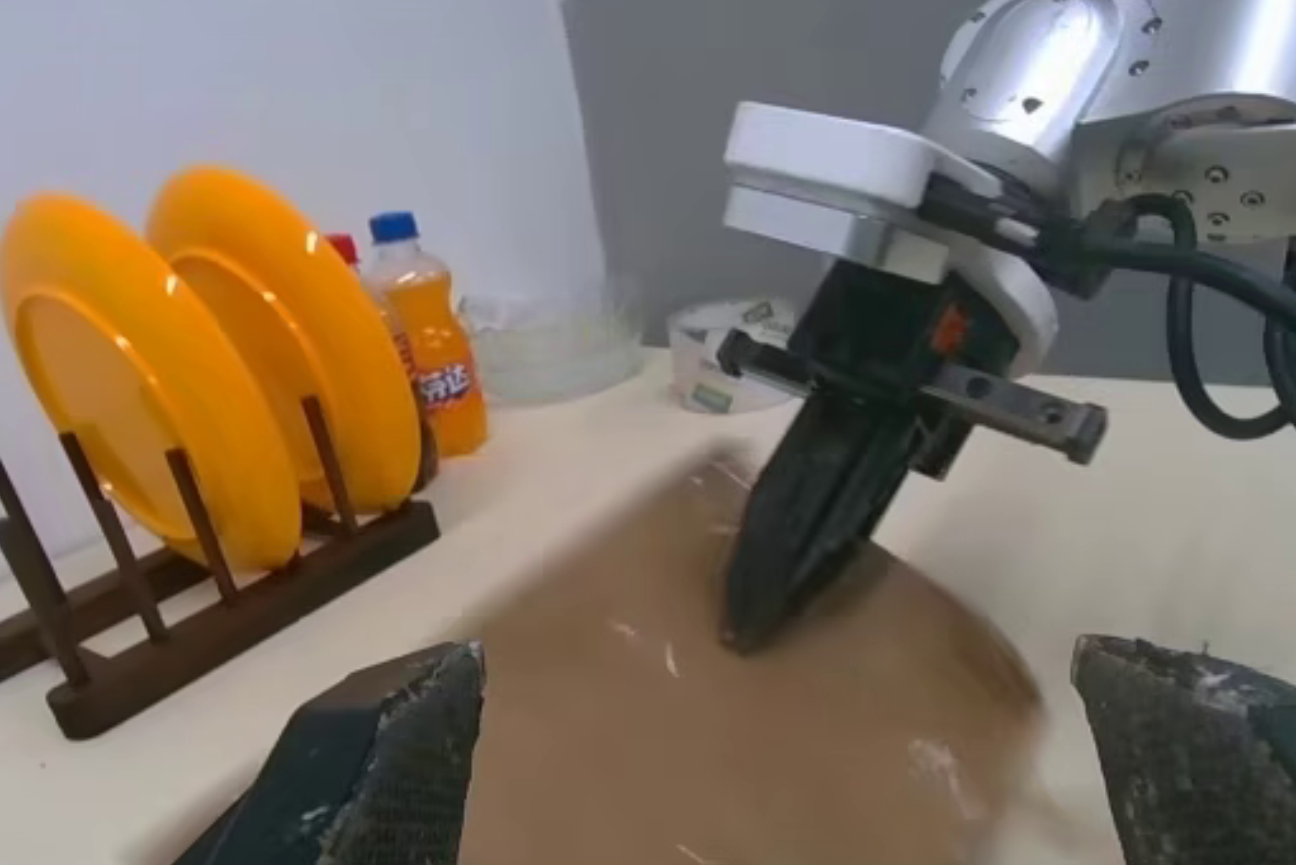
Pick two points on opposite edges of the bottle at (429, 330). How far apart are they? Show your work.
Actual size ~ 15.6 cm
Edge pixels: (381, 216), (479, 445)
Apparent size = sqrt((479 - 381)**2 + (445 - 216)**2) = 249 px
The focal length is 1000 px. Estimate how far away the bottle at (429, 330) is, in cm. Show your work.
Depth = focal length * actual size / apparent size = 1000 * 15.6 / 249 = 62.7 cm
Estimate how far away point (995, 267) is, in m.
0.236
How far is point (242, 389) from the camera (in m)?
0.409
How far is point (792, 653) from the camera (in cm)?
25.4
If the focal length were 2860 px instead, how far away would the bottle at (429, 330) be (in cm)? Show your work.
Depth = focal length * actual size / apparent size = 2860 * 15.6 / 249 = 179.2 cm
